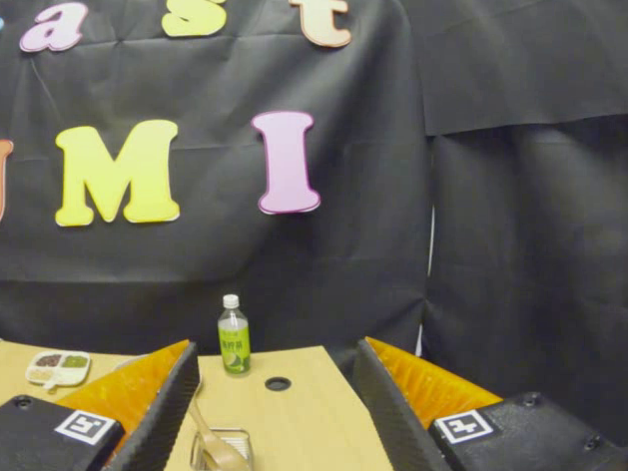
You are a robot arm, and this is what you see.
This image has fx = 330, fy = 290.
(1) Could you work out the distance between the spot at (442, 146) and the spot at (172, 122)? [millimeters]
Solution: Around 802 mm.
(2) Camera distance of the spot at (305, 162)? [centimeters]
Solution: Around 86.9 cm.
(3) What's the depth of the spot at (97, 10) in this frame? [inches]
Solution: Around 23.2 in.
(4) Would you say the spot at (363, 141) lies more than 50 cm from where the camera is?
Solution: Yes.
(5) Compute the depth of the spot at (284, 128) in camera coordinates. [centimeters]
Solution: Around 84.1 cm.
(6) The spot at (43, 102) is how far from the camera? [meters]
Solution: Around 0.595 m.
